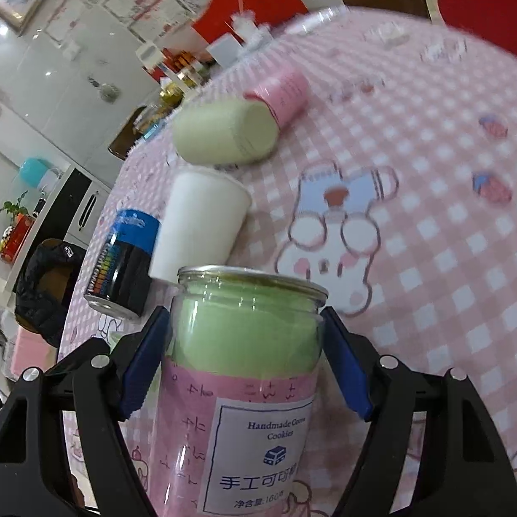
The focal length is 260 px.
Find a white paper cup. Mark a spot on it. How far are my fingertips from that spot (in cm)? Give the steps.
Where the fingertips would meet: at (244, 316), depth ≈ 12.9 cm
White paper cup: at (207, 205), depth ≈ 18.7 cm
Ahead = object depth − fingertip depth = 18.7 − 12.9 = 5.8 cm
Right of the fingertips ≈ -2.6 cm
Down from the fingertips ≈ -6.5 cm
Distance = √(ahead² + right² + down²) = √(5.8² + (-2.6)² + (-6.5)²) = 9.1 cm
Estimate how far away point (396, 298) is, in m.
0.123
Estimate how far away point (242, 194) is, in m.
0.201
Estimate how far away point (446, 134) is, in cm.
14.2
